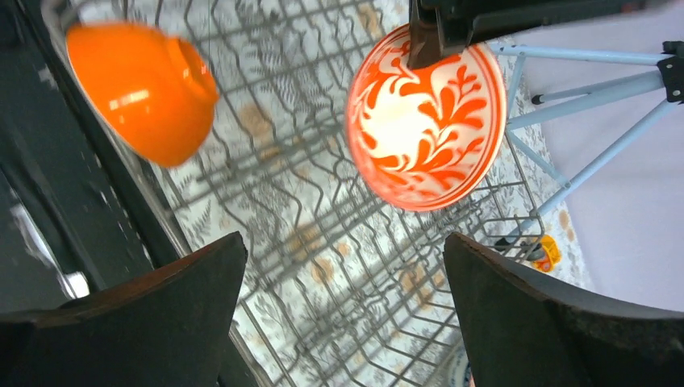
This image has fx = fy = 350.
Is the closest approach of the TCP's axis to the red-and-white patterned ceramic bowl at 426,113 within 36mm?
no
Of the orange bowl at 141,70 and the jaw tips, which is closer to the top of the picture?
The orange bowl at 141,70 is nearer the top of the picture than the jaw tips.
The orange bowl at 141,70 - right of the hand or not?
no
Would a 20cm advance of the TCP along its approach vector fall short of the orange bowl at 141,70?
no
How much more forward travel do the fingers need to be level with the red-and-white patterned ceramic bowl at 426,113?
0.132m from the fingertips.
